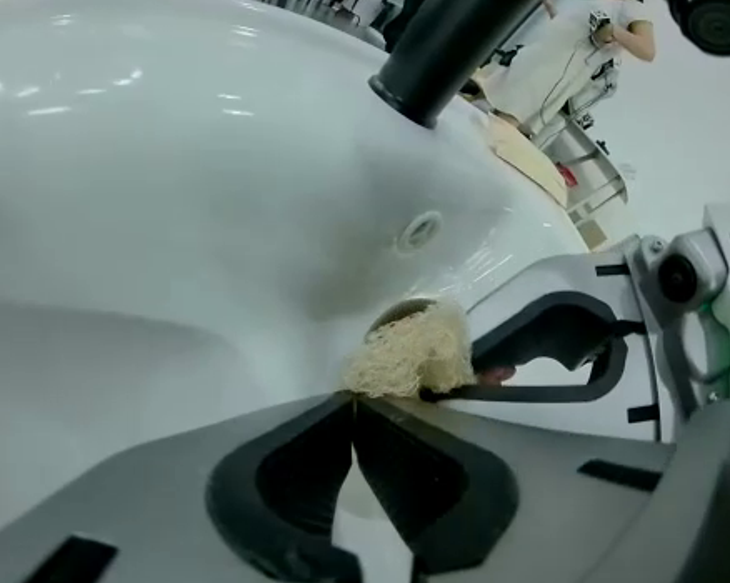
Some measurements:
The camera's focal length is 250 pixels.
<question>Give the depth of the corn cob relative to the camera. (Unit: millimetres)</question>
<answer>There isn't a corn cob in this view.</answer>
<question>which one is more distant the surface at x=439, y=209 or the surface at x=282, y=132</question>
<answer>Depth comparison of the surface at x=439, y=209 and the surface at x=282, y=132: the farther is the surface at x=439, y=209.</answer>
